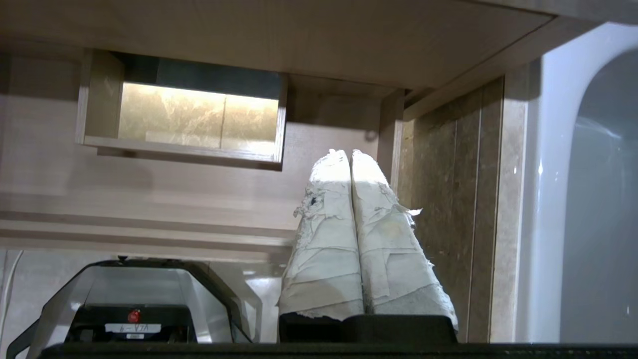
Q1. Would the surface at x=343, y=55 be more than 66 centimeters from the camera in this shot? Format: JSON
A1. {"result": false}

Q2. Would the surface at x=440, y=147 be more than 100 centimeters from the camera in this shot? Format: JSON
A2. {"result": false}

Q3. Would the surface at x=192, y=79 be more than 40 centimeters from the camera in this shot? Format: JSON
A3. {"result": true}

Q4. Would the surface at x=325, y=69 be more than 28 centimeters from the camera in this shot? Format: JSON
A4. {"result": true}

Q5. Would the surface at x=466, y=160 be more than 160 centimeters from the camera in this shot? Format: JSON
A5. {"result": false}

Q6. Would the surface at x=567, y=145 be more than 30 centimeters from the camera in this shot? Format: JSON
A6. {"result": true}

